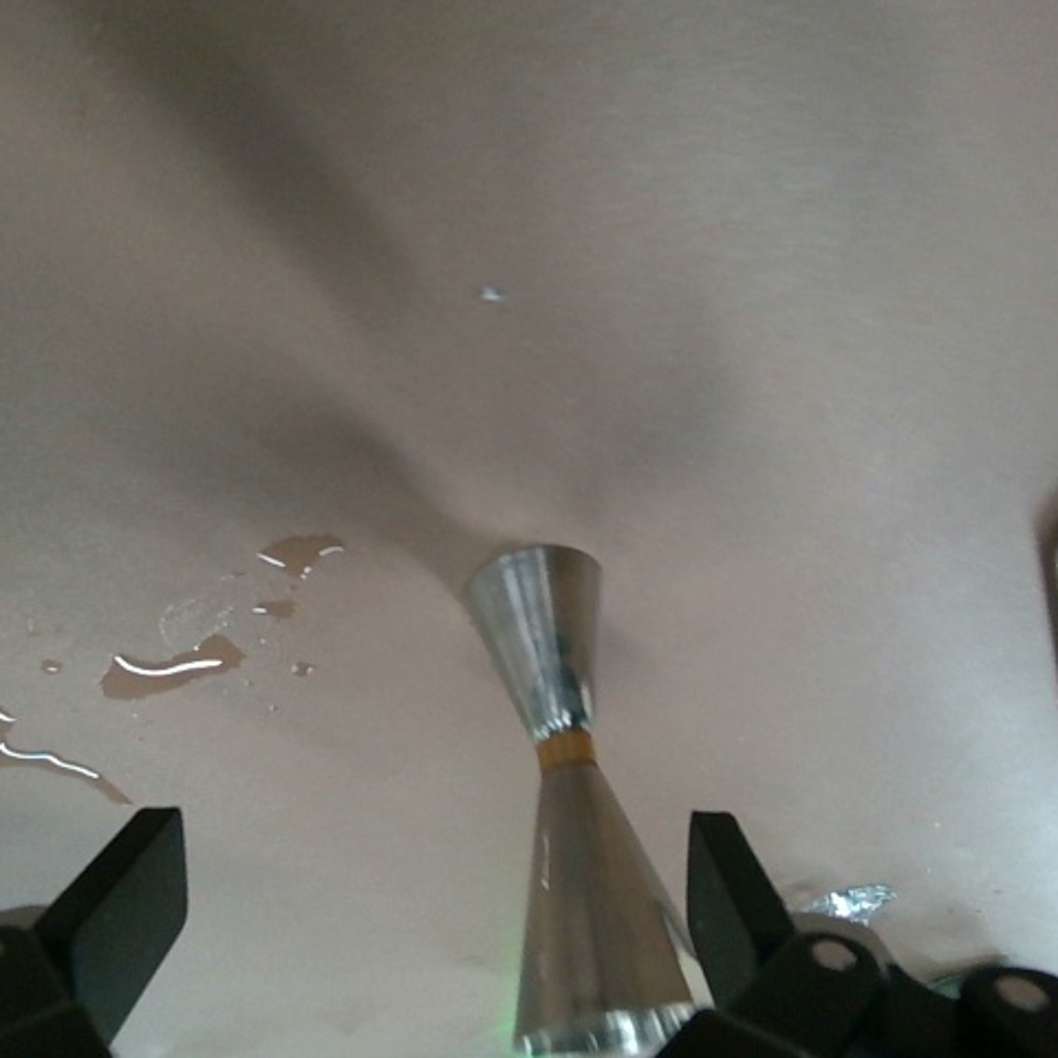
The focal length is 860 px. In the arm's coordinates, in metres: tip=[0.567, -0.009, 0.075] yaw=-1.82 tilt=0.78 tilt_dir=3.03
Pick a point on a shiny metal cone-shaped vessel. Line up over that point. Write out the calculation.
Shiny metal cone-shaped vessel: at (602, 990)
Going straight down, the gripper lands at: (400, 535)
Error right in the picture ≈ 0.029 m
Error up in the picture ≈ -0.015 m
Picture right, in the arm's axes = (cos(yaw), sin(yaw)) = (cos(-1.82), sin(-1.82)) = (-0.247, -0.969)
Picture up, in the arm's axes = (-sin(yaw), cos(yaw)) = (0.969, -0.247)
Move = error right · picture right + error up · picture up = 0.029 · (-0.247, -0.969) + (-0.015) · (0.969, -0.247) = (-0.022, -0.024) m
Target = tip + move = (0.567, -0.009) + (-0.022, -0.024) = (0.545, -0.033) m
Distance to move = √((-0.022)² + (-0.024)²) = 0.033 m
Lined up already (within 0.02 m)? 0.033 ≥ 0.02, so no
